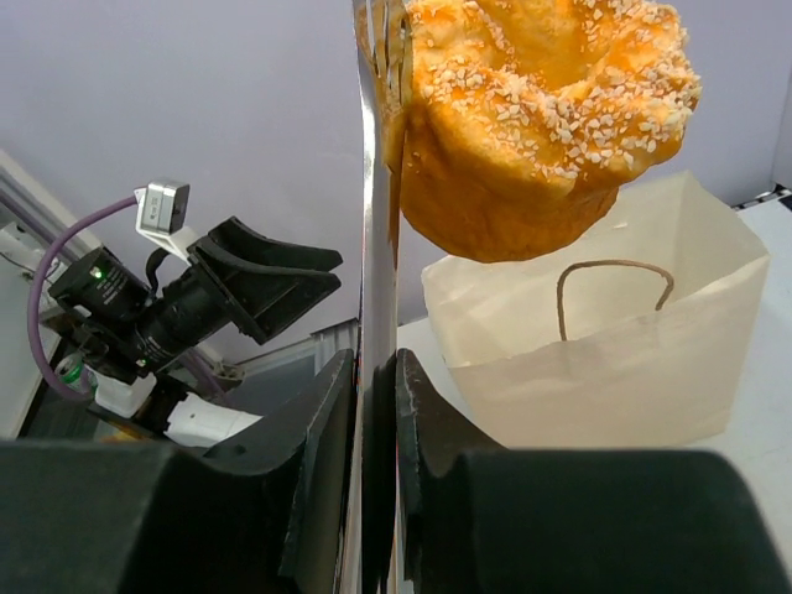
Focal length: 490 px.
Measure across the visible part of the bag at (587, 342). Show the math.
Physical size ≈ 24.6 cm
Opposite edges: (461, 391), (765, 275)
Apparent size = √((765 − 461)² + (391 − 275)²) = 325 px
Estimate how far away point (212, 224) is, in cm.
73.4
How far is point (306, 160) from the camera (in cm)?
68.1
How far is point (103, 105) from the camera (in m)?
0.60
